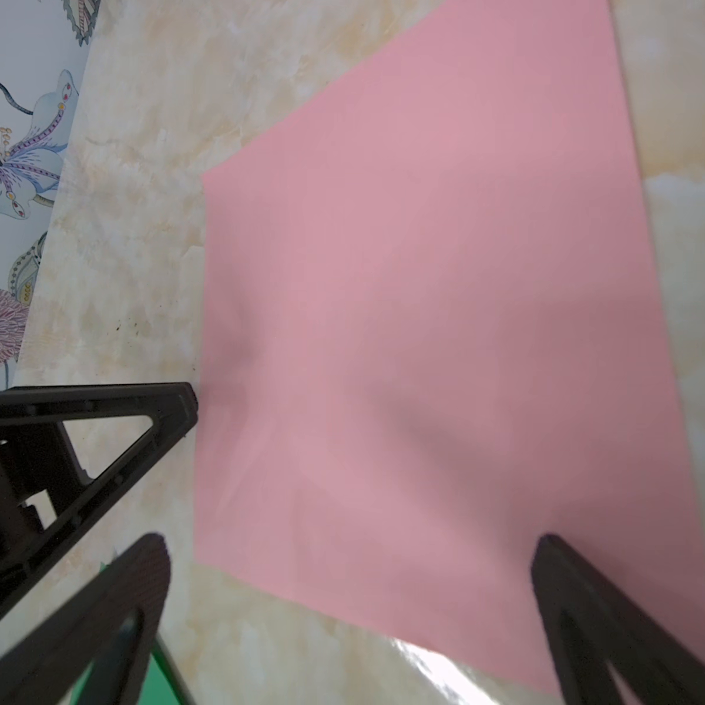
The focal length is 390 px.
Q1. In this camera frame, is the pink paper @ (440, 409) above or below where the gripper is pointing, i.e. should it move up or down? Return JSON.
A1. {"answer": "up"}

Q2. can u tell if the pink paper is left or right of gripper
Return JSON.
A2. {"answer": "right"}

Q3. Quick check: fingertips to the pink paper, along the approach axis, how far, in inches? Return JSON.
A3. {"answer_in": 1.3}

